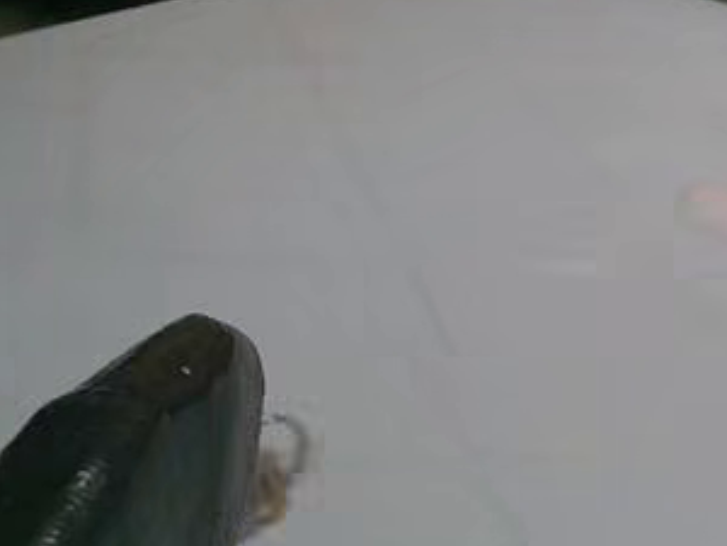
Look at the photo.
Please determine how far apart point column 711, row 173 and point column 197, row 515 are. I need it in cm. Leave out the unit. 42.6
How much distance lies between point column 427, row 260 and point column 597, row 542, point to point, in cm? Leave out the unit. 15.0
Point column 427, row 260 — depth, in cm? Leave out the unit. 36.8
